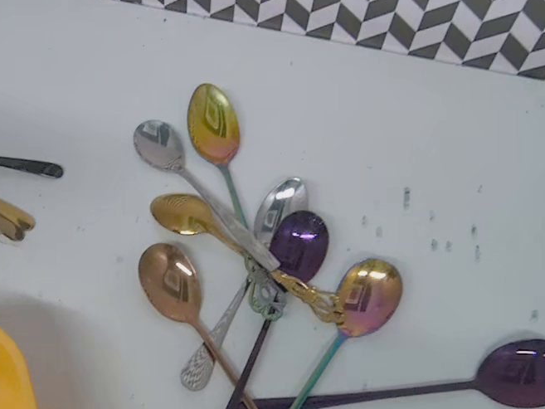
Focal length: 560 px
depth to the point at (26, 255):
381 mm
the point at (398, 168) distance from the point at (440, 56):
131 mm
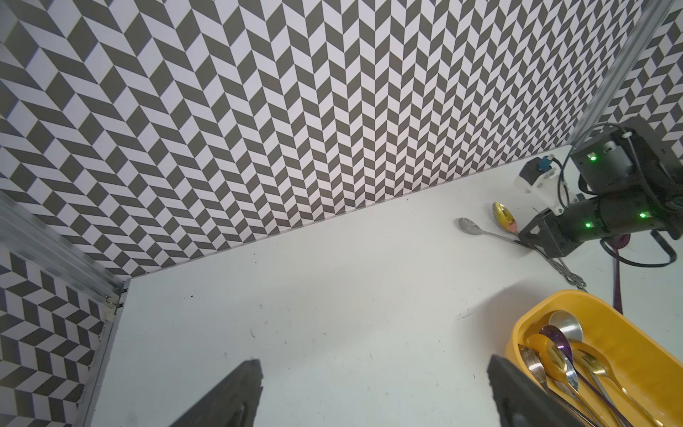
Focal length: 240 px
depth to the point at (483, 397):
307 mm
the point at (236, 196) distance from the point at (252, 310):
189 mm
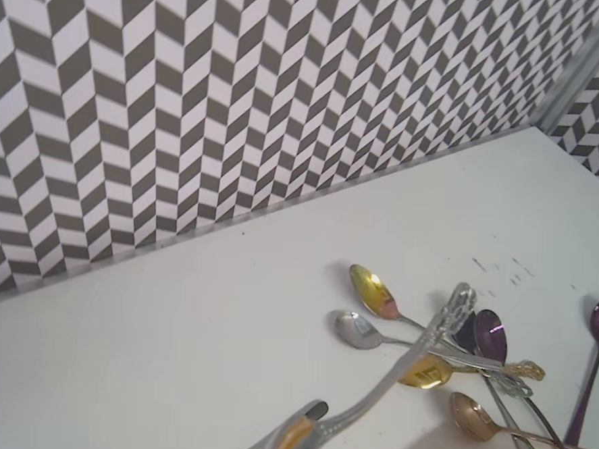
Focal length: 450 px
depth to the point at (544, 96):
800 mm
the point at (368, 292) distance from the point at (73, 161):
315 mm
